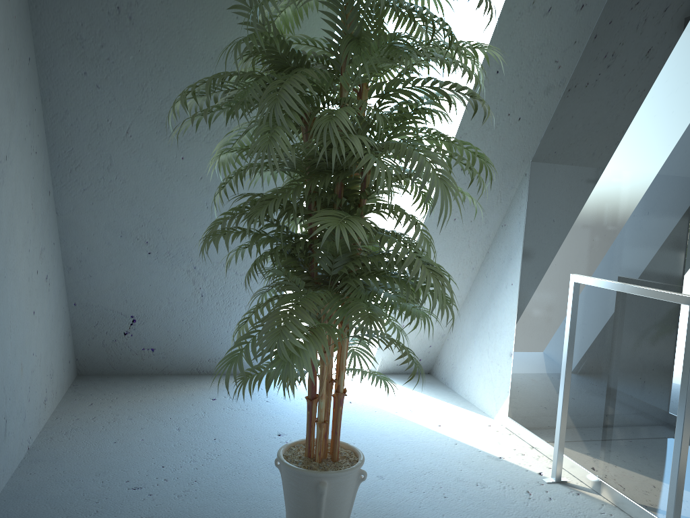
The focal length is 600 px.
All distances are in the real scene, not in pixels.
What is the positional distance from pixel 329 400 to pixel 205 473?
2.46 ft

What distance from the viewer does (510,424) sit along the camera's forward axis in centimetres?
304

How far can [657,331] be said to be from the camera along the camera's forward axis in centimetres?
213

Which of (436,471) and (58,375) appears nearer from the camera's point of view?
(436,471)

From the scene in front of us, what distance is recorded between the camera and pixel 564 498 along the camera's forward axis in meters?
2.33

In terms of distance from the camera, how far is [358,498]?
7.26 feet

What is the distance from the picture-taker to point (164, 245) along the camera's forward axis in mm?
2962

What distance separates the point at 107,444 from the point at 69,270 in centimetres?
92

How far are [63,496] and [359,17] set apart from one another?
1.87 metres

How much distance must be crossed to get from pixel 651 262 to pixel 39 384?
2521 mm

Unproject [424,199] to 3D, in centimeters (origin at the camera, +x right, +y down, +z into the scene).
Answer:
(28, -21, 210)

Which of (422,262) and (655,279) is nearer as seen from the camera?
(422,262)

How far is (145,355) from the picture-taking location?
11.4ft

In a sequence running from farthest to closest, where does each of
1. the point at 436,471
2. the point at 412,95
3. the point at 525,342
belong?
the point at 525,342 → the point at 436,471 → the point at 412,95

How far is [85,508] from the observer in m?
2.01

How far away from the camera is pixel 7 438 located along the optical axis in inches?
83.7

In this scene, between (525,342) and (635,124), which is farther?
(525,342)

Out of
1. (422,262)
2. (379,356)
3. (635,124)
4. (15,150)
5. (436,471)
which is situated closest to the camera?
(422,262)

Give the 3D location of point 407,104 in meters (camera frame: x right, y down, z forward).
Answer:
(0.19, -0.48, 1.87)

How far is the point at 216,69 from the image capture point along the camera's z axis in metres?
2.41

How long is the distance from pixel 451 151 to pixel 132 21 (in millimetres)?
1297

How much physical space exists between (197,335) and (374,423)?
3.79 ft

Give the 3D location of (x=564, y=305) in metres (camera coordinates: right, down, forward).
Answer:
(0.98, 0.21, 2.66)
